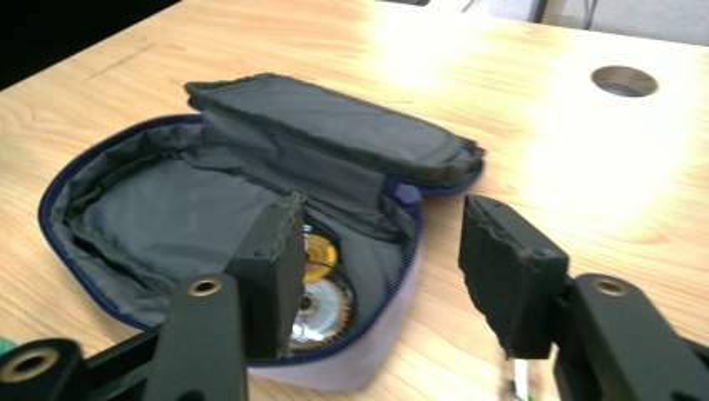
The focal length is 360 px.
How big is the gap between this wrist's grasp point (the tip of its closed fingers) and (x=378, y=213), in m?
0.10

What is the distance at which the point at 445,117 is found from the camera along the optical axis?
0.29 metres

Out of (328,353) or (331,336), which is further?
(331,336)

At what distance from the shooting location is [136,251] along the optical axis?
0.693 feet

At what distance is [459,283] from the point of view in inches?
7.74

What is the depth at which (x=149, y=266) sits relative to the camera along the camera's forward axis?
0.679 feet

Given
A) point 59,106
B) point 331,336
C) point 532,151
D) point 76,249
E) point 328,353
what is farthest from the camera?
point 59,106

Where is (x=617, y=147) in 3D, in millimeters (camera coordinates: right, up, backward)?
(186, 37, -253)

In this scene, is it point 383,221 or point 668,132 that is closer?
point 383,221

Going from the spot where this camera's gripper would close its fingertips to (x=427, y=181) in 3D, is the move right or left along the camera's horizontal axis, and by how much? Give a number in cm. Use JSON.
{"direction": "right", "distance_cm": 2.9}

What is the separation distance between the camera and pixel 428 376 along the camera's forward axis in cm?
16.7

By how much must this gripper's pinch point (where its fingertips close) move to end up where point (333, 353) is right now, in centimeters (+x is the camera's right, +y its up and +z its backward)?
(-1.7, -5.3, -2.8)

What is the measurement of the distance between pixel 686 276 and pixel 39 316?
1.157 feet

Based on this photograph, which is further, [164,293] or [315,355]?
[164,293]

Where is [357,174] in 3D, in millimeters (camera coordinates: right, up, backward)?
(2, 14, -203)

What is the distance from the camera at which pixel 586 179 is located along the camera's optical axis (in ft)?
0.78

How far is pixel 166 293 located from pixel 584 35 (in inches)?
16.80

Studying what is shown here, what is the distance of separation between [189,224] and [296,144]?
85 millimetres

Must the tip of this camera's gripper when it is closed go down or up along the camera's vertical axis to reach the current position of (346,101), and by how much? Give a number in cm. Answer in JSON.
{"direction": "up", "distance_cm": 8.2}

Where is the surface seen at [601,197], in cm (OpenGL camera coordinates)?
(15.5, 0.1, -22.6)

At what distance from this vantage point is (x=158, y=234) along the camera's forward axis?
0.727ft

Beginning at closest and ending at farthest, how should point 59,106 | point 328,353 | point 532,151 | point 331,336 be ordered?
point 328,353
point 331,336
point 532,151
point 59,106

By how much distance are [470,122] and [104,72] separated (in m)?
0.39

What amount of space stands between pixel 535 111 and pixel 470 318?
18.8 centimetres

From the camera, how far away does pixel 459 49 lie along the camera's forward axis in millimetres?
362

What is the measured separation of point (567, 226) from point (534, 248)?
169mm

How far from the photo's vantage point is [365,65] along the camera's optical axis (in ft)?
1.16
